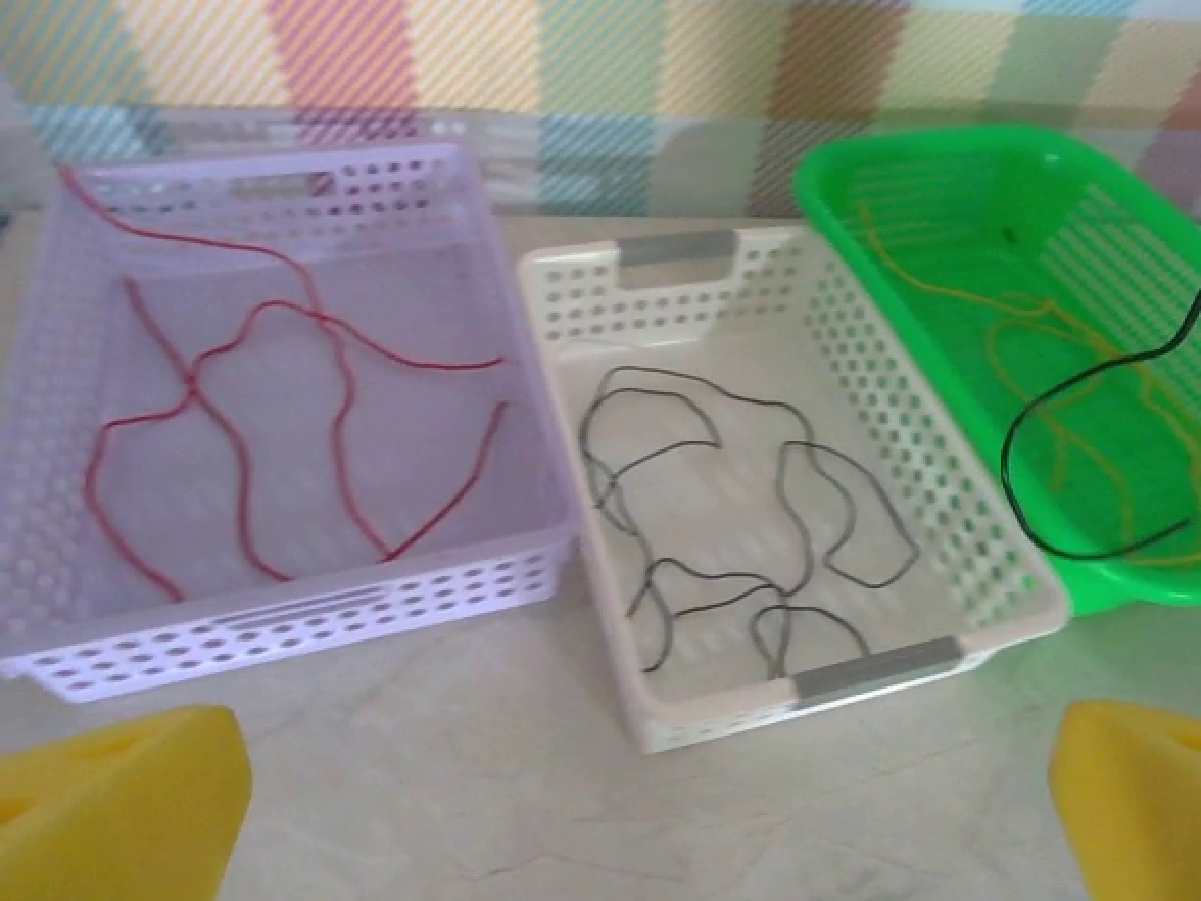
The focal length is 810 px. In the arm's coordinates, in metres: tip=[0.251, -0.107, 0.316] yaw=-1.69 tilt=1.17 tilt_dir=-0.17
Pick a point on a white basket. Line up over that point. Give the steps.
White basket: at (719, 503)
Spot straight below the gripper: below the image
Offset right in the image ≈ 0.083 m
Offset up in the image ≈ 0.253 m
Image right, in the arm's axes = (cos(yaw), sin(yaw)) = (cos(-1.69), sin(-1.69)) = (-0.119, -0.993)
Image up, in the arm's axes = (-sin(yaw), cos(yaw)) = (0.993, -0.119)
Move = offset right × image right + offset up × image up = 0.083 × (-0.119, -0.993) + 0.253 × (0.993, -0.119) = (0.241, -0.113) m
Goal = tip + move = (0.251, -0.107) + (0.241, -0.113) = (0.492, -0.220) m
Distance to move = √(0.241² + (-0.113)²) = 0.266 m
Lined up to begin with (within 0.02 m)? 0.266 ≥ 0.02, so no
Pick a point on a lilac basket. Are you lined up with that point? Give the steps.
Lilac basket: at (289, 613)
Spot straight below the gripper: below the image
Offset right in the image ≈ -0.127 m
Offset up in the image ≈ 0.140 m
Image right, in the arm's axes = (cos(yaw), sin(yaw)) = (cos(-1.69), sin(-1.69)) = (-0.119, -0.993)
Image up, in the arm's axes = (-sin(yaw), cos(yaw)) = (0.993, -0.119)
Move = offset right × image right + offset up × image up = -0.127 × (-0.119, -0.993) + 0.140 × (0.993, -0.119) = (0.154, 0.109) m
Goal = tip + move = (0.251, -0.107) + (0.154, 0.109) = (0.405, 0.002) m
Distance to move = √(0.154² + 0.109²) = 0.189 m
Lined up (within 0.02 m)? 0.189 ≥ 0.02, so no
